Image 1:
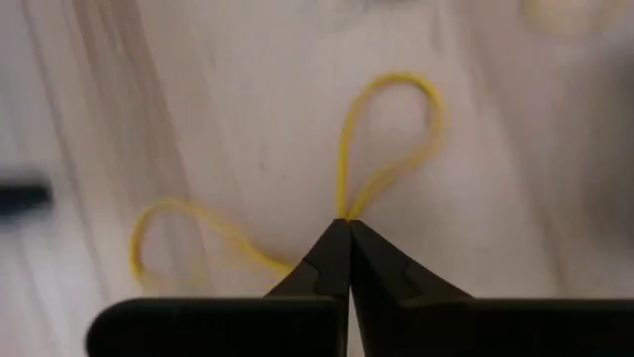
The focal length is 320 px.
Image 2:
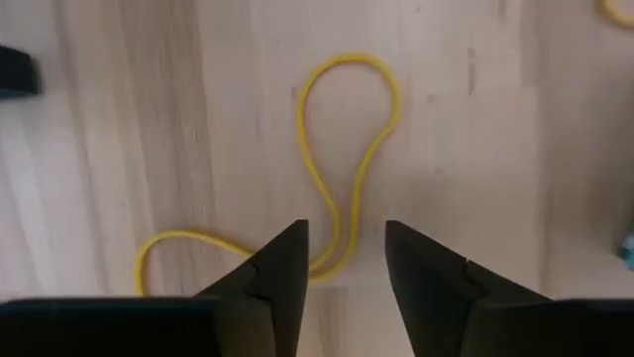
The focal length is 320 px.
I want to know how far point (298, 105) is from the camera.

0.111 m

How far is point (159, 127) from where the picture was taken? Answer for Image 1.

0.123 m

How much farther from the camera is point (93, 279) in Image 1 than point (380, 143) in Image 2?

0.022 m

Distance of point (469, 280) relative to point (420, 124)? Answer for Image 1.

0.053 m

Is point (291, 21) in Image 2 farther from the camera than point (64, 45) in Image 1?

No

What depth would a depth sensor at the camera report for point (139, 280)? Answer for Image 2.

0.124 m

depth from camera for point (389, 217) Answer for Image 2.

0.113 m

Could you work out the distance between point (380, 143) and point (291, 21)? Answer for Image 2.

0.051 m

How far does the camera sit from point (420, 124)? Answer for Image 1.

0.105 m

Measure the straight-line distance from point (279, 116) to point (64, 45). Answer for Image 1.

0.096 m

